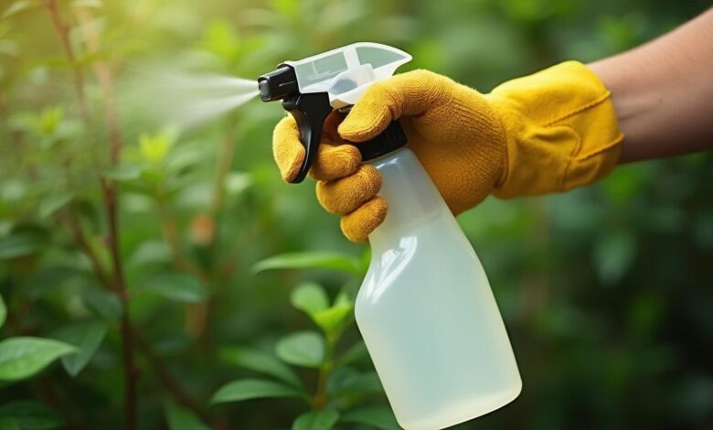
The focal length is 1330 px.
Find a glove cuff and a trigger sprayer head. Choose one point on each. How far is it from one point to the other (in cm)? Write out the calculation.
Glove cuff: pixel (556, 131), depth ≈ 88.7 cm
Trigger sprayer head: pixel (327, 88), depth ≈ 76.5 cm
Difference in the image plane ≈ 15.1 cm
Depth difference = 88.7 - 76.5 = 12.2 cm
Straight-line distance = √(difference in the image plane² + depth difference²) = √(15.1² + 12.2²) = 19.4 cm
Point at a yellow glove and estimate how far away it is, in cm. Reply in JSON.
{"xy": [464, 141], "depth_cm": 84.5}
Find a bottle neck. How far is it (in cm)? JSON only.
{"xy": [404, 198], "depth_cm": 78.9}
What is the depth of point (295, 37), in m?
1.182
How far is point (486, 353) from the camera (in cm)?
78.7
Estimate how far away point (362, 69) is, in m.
0.776
